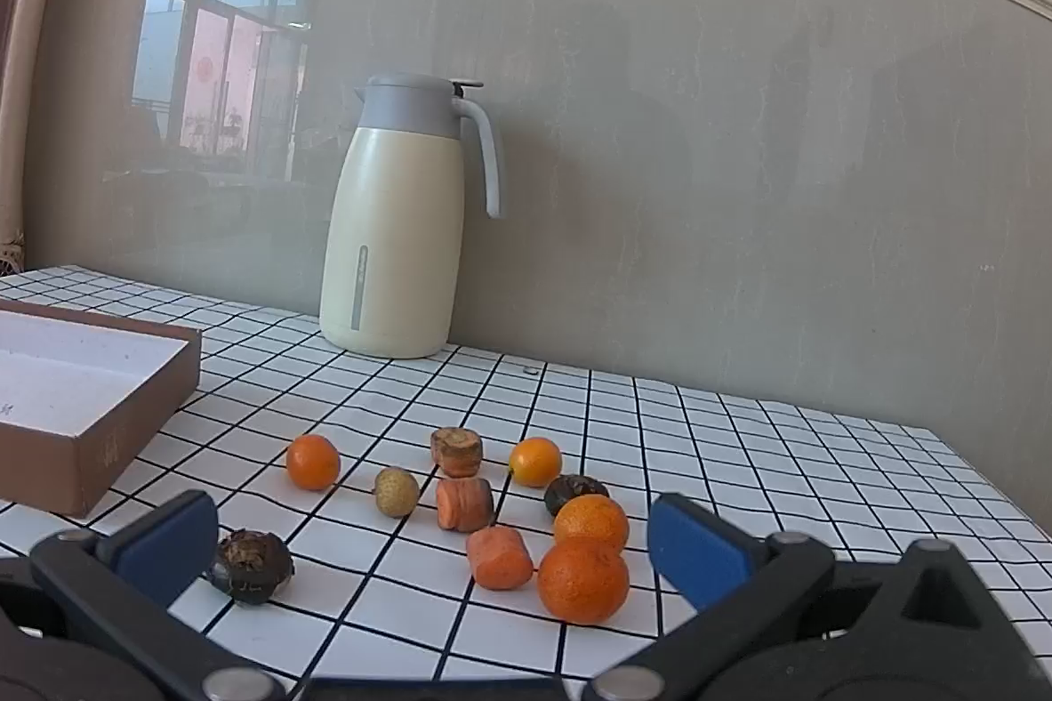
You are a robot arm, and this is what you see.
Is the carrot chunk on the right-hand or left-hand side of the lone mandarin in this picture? Right.
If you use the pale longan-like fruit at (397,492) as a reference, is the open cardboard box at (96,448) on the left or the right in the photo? Left.
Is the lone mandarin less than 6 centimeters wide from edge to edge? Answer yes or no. Yes.
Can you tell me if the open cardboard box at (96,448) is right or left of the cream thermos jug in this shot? Left.
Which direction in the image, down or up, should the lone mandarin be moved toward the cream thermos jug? Up.
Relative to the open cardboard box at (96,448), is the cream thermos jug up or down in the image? Up.
